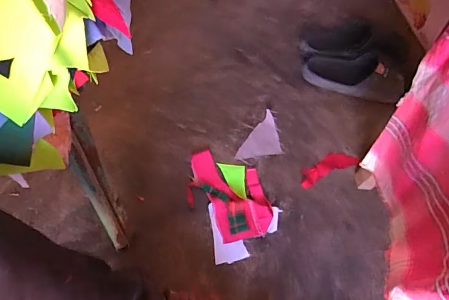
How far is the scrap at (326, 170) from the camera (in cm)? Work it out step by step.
Edges: (301, 185), (357, 158)
True span ≈ 13.3 cm
Span in pixels = sqrt((357 - 301)^2 + (185 - 158)^2) = 62 px
Focal length ≈ 380 px
Distance = focal length * true span / span in pixels = 380 * 13.3 / 62 = 81.5 cm
